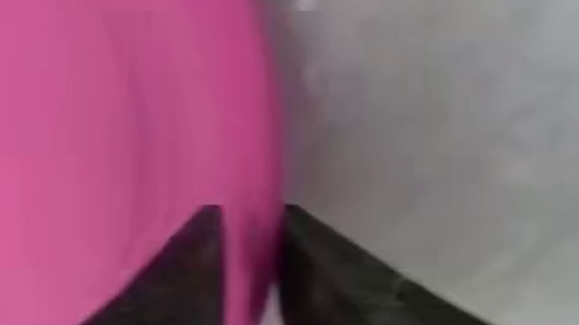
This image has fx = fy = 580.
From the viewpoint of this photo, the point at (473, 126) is 5 inches away.
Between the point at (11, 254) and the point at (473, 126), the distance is 4 inches.
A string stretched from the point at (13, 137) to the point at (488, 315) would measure 4 inches.
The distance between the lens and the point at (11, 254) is 5 inches.
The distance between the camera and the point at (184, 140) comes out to 5 inches.
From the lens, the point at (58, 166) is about 5 inches away.
